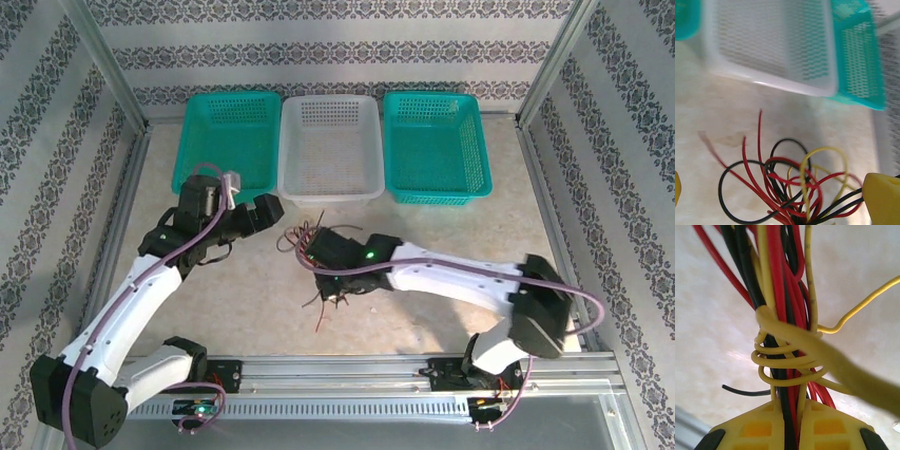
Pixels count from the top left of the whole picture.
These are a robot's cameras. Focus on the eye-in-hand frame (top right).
The hand-frame displacement from the fingertips to the white basket near (773, 47) is 0.1 inches to the right, 1.0 inches up and 14.1 inches forward.
